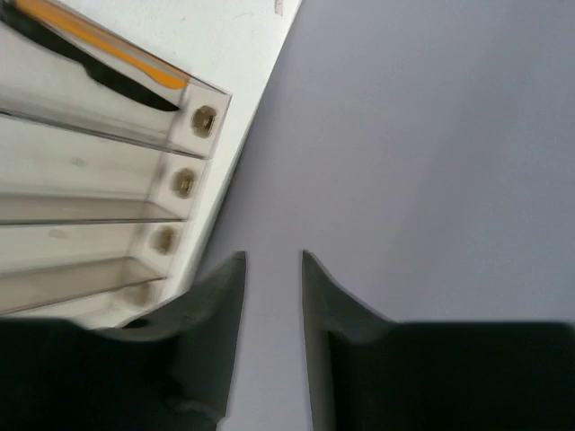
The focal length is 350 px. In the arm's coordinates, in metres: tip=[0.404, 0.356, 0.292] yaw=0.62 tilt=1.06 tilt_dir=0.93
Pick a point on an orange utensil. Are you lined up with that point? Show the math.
Orange utensil: pixel (99, 44)
Going straight down, the gripper lands: left of the picture
Gap right in the picture ≈ 0.123 m
Gap up in the picture ≈ 0.045 m
Picture right, in the arm's axes = (cos(yaw), sin(yaw)) = (cos(0.62), sin(0.62)) = (0.814, 0.581)
Picture up, in the arm's axes = (-sin(yaw), cos(yaw)) = (-0.581, 0.814)
Move = gap right · picture right + gap up · picture up = 0.123 · (0.814, 0.581) + 0.045 · (-0.581, 0.814) = (0.074, 0.108) m
Target = tip + move = (0.404, 0.356) + (0.074, 0.108) = (0.478, 0.464) m
Distance to move = √(0.074² + 0.108²) = 0.131 m
Lined up (within 0.02 m)? 0.131 ≥ 0.02, so no
